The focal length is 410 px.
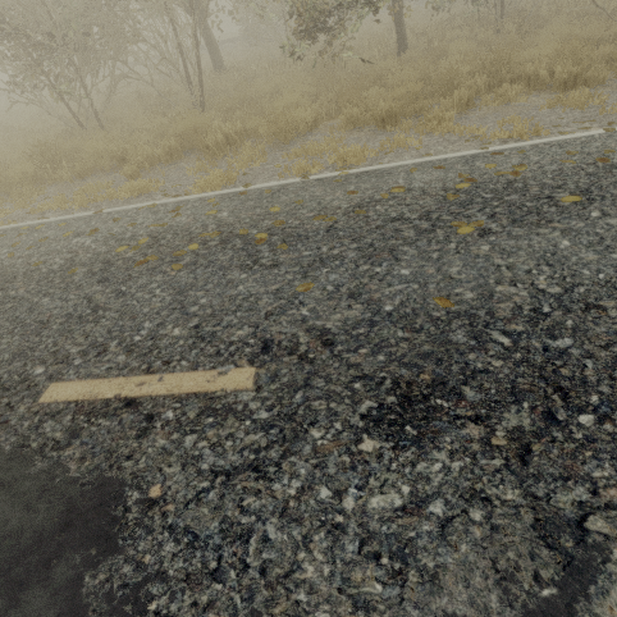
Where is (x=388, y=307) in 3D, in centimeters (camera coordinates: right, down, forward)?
(55, -1, 288)

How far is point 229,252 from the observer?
3.97m

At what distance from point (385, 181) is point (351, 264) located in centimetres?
188

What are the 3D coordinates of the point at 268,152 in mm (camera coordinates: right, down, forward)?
(-734, -2803, 7197)

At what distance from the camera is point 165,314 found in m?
3.30

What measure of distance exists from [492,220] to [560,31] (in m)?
8.44

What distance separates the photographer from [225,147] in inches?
301

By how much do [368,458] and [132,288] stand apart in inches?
107

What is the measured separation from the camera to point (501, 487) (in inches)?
72.3

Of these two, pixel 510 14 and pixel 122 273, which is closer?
pixel 122 273

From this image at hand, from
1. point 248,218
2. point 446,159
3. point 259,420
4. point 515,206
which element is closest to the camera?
point 259,420

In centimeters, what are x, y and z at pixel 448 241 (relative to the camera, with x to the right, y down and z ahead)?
(116, -57, 342)

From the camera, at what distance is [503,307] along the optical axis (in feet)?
8.80

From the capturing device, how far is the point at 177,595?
5.64 ft

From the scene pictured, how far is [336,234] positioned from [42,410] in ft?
8.91

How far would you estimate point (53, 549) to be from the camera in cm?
195

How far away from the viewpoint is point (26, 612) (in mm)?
1762

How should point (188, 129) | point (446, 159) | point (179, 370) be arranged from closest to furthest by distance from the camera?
point (179, 370)
point (446, 159)
point (188, 129)

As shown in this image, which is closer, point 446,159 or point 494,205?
point 494,205

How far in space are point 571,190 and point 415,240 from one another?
1.58 metres

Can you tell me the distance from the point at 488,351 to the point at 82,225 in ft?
17.4

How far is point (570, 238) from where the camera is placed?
3.15 meters
